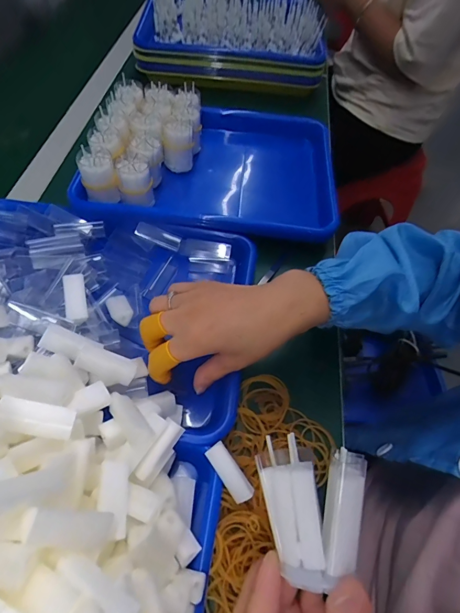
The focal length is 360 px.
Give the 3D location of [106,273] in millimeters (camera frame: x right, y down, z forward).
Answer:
(-138, -37, 402)

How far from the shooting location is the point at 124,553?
21.9cm

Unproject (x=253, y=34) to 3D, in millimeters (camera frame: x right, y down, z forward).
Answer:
(44, -509, 675)

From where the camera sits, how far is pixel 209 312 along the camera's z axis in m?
0.285

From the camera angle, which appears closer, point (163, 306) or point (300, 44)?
point (163, 306)

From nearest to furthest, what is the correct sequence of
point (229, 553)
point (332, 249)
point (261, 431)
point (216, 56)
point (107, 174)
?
point (229, 553)
point (261, 431)
point (107, 174)
point (332, 249)
point (216, 56)

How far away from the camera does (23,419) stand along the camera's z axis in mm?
223

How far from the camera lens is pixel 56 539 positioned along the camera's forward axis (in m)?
0.187

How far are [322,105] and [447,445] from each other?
0.683 m

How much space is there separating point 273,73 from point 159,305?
0.576 m

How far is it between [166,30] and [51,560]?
31.17 inches

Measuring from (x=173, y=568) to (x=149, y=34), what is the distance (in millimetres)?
783

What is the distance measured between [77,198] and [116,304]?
0.542ft

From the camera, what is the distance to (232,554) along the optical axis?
270 mm

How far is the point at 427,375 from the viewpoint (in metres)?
0.586

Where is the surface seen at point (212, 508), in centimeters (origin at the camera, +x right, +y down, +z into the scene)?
(-1.3, 15.5, 27.6)

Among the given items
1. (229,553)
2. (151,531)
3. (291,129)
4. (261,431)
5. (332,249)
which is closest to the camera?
(151,531)

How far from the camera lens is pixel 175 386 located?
33.3 cm

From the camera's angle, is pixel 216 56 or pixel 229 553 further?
pixel 216 56

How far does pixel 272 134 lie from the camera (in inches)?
23.17

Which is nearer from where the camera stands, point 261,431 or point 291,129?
point 261,431

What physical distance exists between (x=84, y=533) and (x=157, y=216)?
1.095ft

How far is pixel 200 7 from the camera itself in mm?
684
